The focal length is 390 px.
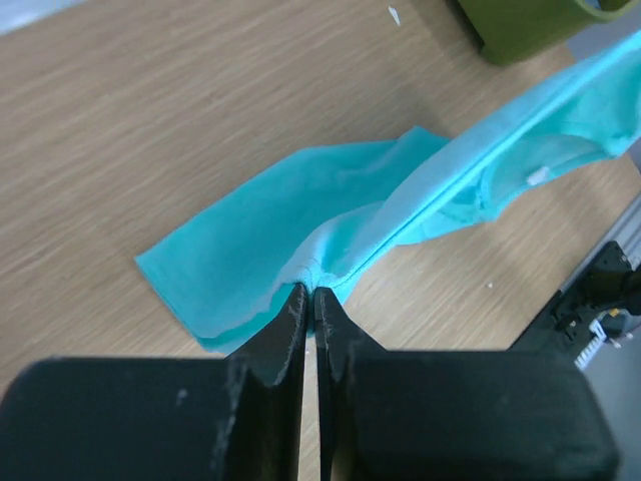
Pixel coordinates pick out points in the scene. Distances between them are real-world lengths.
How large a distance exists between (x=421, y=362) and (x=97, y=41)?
1.766ft

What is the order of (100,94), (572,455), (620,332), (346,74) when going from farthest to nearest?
(620,332) → (346,74) → (100,94) → (572,455)

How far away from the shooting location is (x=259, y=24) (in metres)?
0.509

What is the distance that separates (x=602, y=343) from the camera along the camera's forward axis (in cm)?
67.2

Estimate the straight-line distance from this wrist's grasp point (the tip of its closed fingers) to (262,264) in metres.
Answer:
0.320

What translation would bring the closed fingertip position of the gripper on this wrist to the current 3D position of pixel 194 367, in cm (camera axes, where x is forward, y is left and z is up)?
(-11.6, 0.7, 0.8)

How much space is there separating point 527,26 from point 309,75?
0.312m

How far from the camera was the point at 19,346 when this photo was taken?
0.390 m

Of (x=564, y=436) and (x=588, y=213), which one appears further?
(x=588, y=213)

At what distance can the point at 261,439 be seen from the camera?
4.5 cm

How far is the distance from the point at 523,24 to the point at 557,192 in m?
0.281

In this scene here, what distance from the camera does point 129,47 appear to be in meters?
0.451

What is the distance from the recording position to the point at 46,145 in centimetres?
41.4

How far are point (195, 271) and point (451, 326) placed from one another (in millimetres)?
364

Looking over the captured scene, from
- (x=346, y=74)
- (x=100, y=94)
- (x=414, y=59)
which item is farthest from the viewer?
(x=414, y=59)

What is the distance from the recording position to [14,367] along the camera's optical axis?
0.387 m

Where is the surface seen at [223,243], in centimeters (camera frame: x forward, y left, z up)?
(45.9, 11.4, 0.0)

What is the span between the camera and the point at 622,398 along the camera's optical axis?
0.674 meters

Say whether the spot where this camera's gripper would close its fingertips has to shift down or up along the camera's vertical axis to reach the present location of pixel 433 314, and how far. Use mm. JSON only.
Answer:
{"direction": "down", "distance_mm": 84}

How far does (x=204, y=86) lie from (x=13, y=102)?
0.198 meters

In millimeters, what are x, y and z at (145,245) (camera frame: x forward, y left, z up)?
(439, 197, -3)

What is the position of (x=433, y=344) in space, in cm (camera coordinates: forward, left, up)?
(55.6, -15.8, -14.4)

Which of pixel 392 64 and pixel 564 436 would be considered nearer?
pixel 564 436

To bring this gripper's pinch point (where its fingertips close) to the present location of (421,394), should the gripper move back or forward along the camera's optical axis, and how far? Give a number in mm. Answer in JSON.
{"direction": "back", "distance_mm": 117}

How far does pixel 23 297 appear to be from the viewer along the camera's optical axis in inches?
15.56

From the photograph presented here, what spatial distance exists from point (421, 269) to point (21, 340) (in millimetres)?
479

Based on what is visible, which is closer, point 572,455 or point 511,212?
point 572,455
